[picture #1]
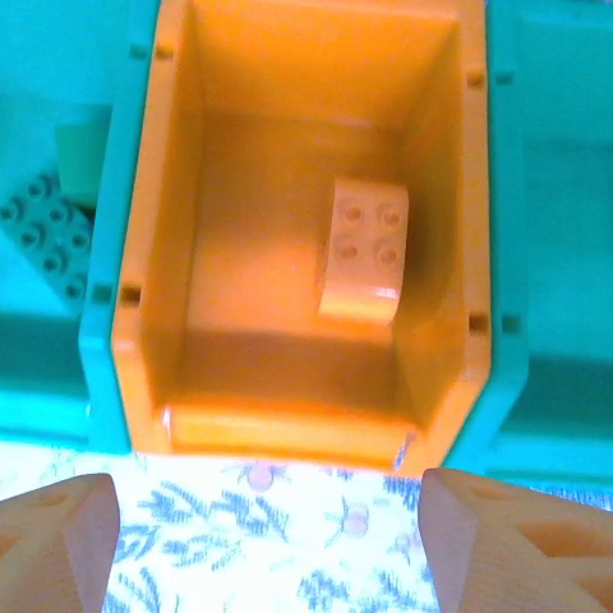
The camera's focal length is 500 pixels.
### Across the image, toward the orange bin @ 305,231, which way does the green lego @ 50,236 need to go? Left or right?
right

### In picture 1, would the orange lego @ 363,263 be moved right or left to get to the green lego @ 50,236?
left

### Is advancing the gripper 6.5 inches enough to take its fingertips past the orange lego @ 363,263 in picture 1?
Yes.

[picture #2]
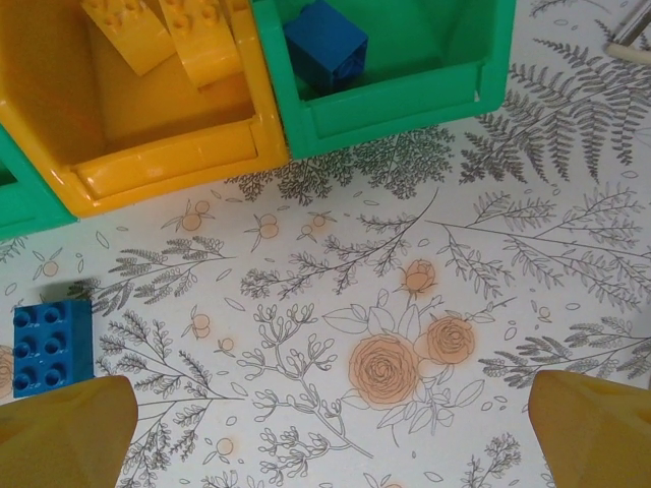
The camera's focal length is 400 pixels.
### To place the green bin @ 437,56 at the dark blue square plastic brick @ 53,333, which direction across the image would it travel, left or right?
left

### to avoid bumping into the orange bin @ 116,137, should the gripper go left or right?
right

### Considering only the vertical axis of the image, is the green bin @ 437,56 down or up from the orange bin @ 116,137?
up

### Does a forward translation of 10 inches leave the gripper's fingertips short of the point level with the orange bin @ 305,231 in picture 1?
No.

